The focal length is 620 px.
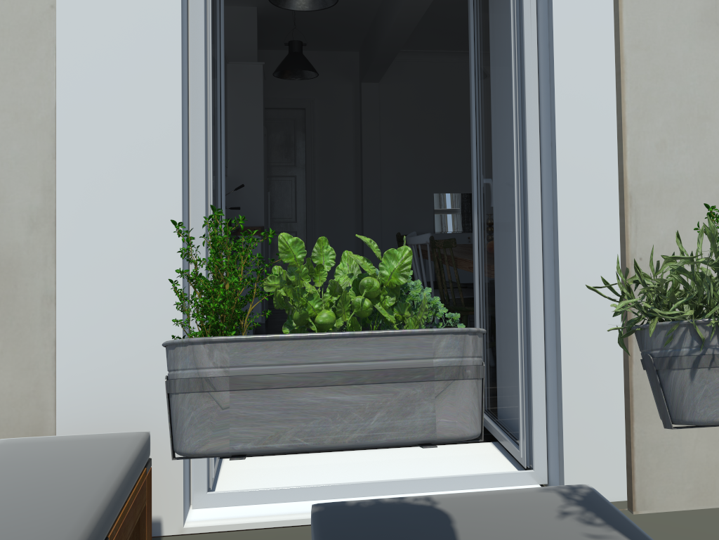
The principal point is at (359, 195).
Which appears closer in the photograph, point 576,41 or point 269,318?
point 576,41

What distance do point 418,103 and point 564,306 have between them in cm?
632

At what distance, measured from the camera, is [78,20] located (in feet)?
6.16

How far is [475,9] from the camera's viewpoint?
665cm

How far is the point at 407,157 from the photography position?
26.6 ft

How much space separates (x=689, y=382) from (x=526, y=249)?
4.22 feet

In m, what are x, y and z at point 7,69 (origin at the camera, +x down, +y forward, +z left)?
(-0.36, 1.76, 1.00)

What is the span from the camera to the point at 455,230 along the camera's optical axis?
8102mm

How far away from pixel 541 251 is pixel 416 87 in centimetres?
621

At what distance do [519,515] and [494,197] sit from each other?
36.7 ft

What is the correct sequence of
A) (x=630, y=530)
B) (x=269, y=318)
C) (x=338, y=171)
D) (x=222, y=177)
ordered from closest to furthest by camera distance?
1. (x=630, y=530)
2. (x=222, y=177)
3. (x=269, y=318)
4. (x=338, y=171)

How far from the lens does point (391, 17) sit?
5.71 meters

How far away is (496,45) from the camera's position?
41.3 feet

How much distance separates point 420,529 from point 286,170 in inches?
274

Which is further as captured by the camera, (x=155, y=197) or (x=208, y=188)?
(x=208, y=188)

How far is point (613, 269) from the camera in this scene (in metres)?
2.06

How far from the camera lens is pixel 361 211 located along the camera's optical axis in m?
8.00

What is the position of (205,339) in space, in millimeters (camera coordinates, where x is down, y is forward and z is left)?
(197, 848, 211)

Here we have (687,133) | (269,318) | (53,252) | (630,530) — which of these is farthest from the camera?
(269,318)

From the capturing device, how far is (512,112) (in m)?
2.26

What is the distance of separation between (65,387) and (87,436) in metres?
0.26

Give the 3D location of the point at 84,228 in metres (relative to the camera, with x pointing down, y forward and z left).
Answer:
(0.10, 1.86, 0.83)

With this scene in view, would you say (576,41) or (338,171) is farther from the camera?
(338,171)
